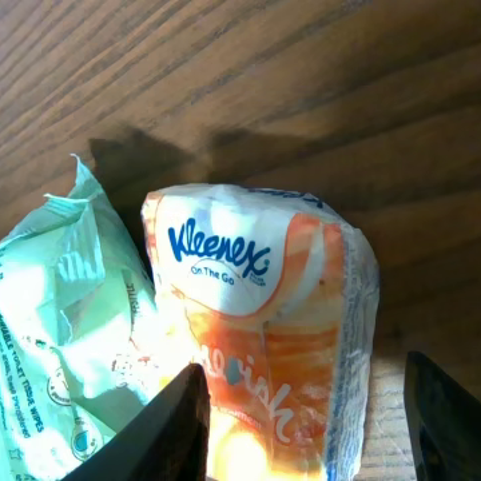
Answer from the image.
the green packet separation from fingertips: 52 mm
